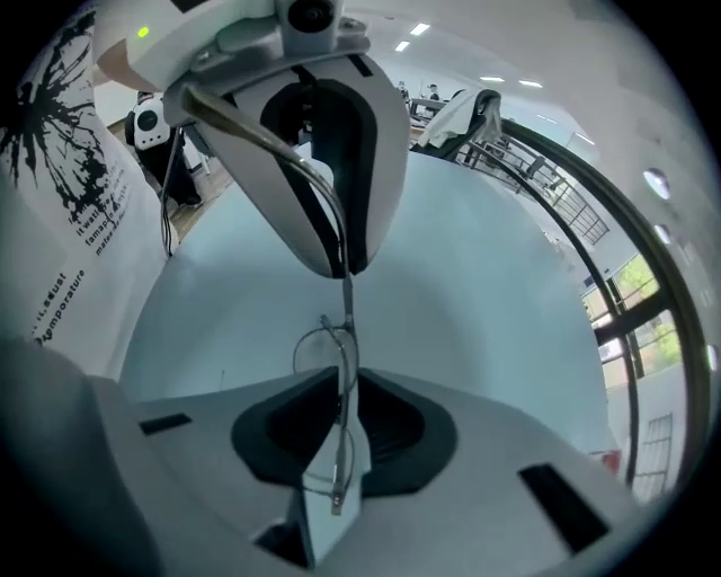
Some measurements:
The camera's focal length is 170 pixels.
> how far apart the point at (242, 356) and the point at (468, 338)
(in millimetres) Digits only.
215
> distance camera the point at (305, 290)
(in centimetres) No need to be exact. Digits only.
17
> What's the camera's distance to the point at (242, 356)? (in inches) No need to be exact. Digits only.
5
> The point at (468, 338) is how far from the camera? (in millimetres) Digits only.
151
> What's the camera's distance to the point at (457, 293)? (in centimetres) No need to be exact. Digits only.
18
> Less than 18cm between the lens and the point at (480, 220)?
nope
